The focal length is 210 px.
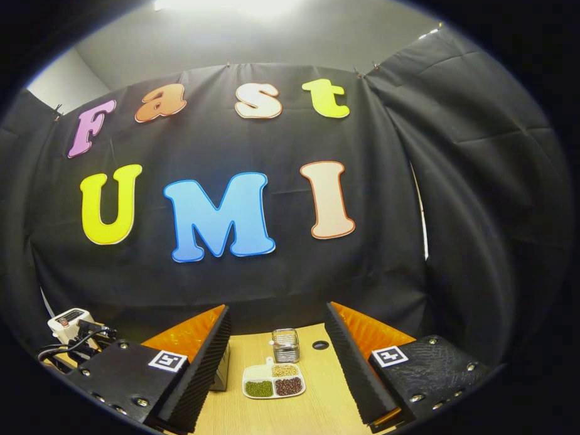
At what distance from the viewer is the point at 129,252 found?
0.510m

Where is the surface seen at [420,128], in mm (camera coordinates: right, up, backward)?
(512, 391, -585)

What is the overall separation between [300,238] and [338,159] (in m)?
0.341

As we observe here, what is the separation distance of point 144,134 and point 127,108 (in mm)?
235

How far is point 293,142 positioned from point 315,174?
151mm

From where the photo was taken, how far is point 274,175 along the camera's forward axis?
0.632 metres

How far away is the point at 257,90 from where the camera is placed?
0.646m

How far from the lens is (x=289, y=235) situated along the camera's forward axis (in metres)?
0.631

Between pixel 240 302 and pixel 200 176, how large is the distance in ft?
1.571

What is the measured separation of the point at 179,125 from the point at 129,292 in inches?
27.81

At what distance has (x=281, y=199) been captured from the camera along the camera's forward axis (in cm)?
63.2

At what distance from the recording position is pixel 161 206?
1.792ft

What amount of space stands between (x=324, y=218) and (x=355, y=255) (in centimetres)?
18.6

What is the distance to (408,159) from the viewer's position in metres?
0.684

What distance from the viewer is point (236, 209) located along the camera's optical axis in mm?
599

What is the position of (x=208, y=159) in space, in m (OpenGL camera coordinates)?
(-0.258, 0.217, -0.587)

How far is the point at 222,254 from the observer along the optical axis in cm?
58.5

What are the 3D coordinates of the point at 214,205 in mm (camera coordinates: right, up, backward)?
(-231, 43, -586)
